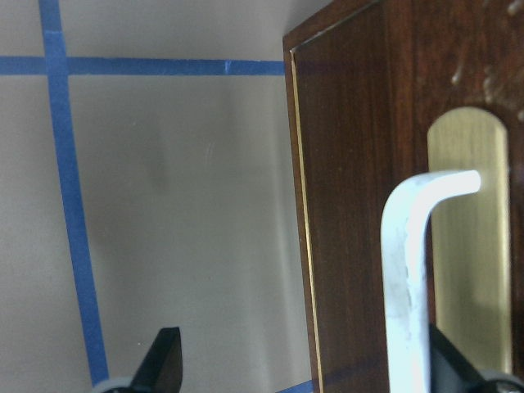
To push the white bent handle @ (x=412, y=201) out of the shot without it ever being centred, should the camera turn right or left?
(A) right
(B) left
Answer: B
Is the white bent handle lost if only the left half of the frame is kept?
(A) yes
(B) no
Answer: A
